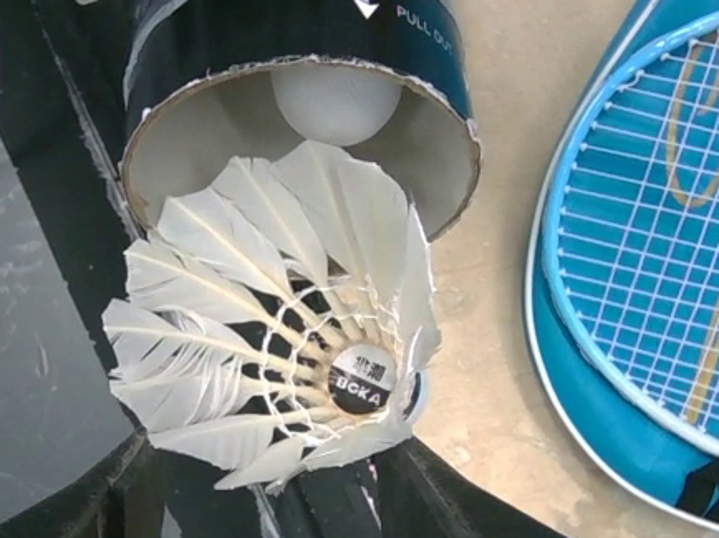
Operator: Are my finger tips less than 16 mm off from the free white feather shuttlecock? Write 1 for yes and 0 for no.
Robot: 0
